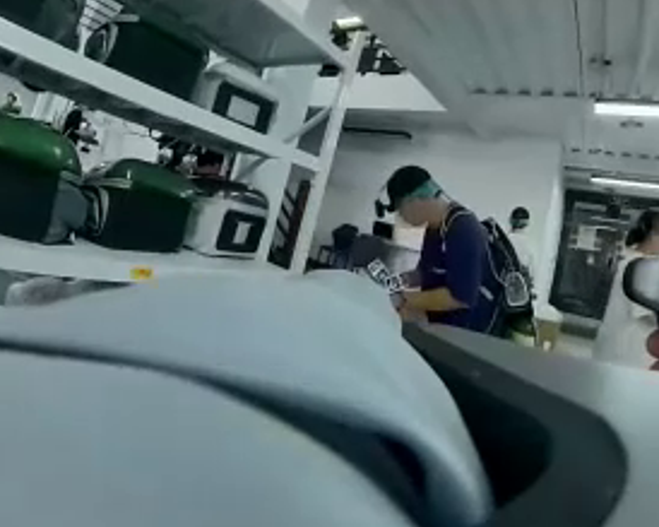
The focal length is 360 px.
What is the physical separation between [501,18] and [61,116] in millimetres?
5287

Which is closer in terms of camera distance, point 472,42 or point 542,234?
point 472,42

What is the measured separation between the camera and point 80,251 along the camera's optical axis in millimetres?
803

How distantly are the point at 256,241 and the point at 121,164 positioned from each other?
1.865 feet

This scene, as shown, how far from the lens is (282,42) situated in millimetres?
1125

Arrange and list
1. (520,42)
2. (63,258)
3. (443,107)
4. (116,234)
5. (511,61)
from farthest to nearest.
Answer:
(443,107), (511,61), (520,42), (116,234), (63,258)

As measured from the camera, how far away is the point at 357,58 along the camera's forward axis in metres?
1.23

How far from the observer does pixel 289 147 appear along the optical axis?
1.12 meters

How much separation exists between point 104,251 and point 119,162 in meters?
0.24

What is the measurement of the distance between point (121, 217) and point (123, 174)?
11.3cm

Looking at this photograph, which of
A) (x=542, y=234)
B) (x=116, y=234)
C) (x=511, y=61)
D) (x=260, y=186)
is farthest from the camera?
(x=542, y=234)

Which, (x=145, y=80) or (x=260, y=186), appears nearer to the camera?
(x=145, y=80)

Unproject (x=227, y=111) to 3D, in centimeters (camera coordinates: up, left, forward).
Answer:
(47.7, 34.8, 110.4)

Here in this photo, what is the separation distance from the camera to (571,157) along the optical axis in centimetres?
402.4

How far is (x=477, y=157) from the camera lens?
413.5 centimetres

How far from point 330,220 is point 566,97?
3.47 m

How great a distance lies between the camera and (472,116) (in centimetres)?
347.5

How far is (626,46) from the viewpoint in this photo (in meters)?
1.70

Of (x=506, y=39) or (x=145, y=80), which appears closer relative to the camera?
(x=145, y=80)

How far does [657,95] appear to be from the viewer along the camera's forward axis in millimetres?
2090

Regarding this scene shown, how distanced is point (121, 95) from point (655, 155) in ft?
17.70

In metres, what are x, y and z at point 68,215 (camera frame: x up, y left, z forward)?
(0.075, 0.617, 0.784)

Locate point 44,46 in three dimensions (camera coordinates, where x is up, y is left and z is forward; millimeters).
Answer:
(371, 584, 540)
